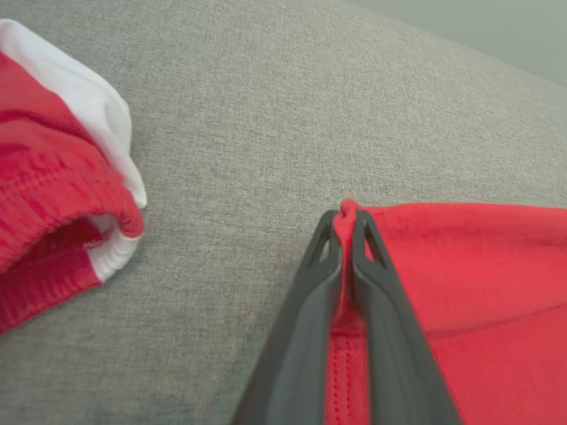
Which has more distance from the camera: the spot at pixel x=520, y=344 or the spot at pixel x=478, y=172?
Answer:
The spot at pixel x=478, y=172
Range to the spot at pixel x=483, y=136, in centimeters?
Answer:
19.9 cm
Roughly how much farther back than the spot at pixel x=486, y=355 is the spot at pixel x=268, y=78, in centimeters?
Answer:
5.1 cm
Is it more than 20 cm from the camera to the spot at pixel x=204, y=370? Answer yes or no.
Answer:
No
